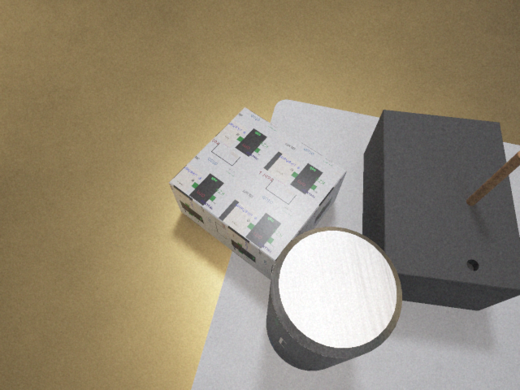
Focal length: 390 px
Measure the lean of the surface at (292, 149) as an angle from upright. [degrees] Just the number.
90

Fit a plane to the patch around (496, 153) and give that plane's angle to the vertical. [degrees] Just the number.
90

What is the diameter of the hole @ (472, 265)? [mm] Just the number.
8

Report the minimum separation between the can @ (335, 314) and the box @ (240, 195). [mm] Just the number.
10

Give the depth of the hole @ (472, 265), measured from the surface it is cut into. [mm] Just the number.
7

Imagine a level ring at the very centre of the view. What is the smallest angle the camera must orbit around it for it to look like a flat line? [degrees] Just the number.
63

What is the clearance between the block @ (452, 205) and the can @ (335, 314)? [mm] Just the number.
16

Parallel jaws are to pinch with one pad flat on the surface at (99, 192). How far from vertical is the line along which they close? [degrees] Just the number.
0

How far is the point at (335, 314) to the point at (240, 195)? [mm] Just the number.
130

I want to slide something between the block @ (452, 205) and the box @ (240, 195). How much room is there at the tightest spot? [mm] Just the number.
25

